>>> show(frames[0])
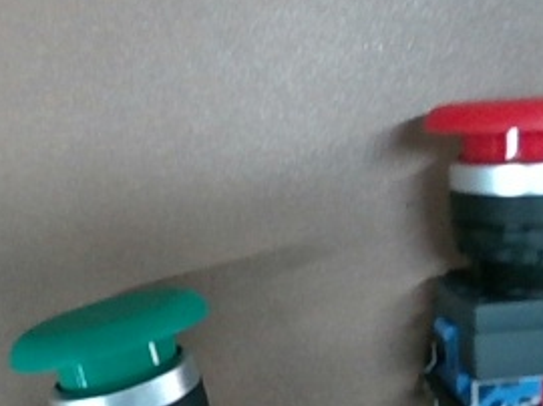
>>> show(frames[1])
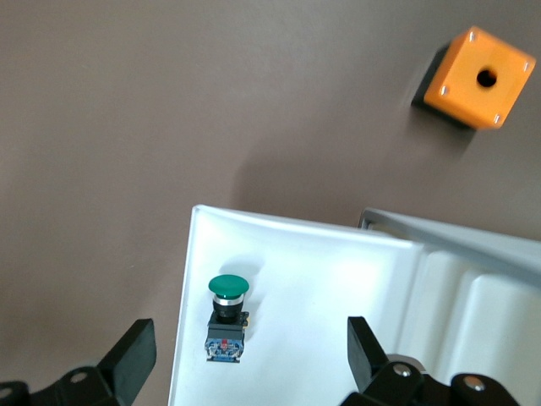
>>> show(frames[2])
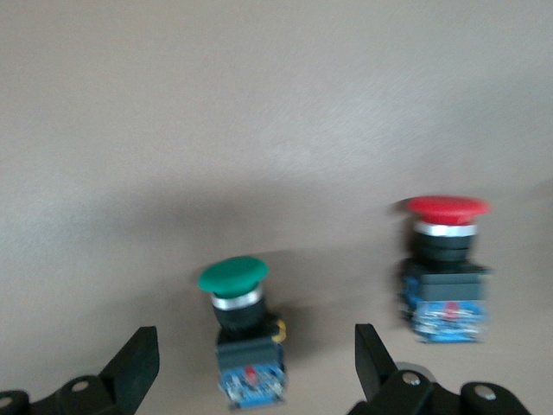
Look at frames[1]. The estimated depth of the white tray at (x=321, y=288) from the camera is 32 cm.
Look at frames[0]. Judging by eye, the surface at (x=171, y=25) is 16 cm from the camera.
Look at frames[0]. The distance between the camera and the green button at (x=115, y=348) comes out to 13 cm.
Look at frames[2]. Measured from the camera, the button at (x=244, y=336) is 17 cm away.
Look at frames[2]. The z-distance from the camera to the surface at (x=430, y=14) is 18 cm.
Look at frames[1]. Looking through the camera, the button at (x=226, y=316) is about 30 cm away.
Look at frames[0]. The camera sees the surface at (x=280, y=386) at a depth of 17 cm.
